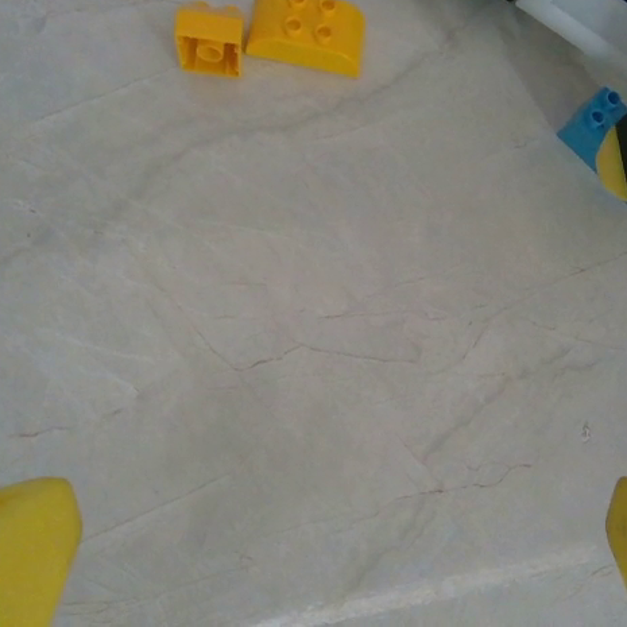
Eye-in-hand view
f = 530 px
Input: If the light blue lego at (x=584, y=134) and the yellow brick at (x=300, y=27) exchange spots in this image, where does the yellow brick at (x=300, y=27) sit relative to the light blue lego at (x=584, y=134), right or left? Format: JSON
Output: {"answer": "right"}
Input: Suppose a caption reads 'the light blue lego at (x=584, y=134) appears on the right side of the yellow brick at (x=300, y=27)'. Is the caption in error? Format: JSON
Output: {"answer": "no"}
